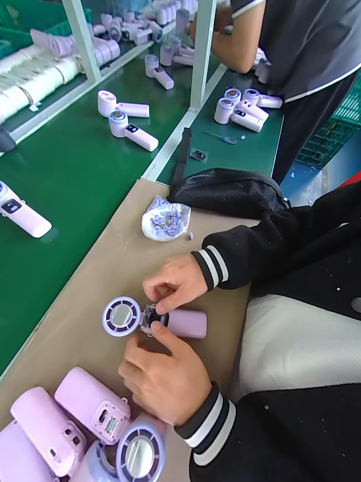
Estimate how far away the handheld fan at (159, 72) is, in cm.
74.8
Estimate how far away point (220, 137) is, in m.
0.593
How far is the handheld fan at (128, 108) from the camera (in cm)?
60.7
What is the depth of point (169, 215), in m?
0.393
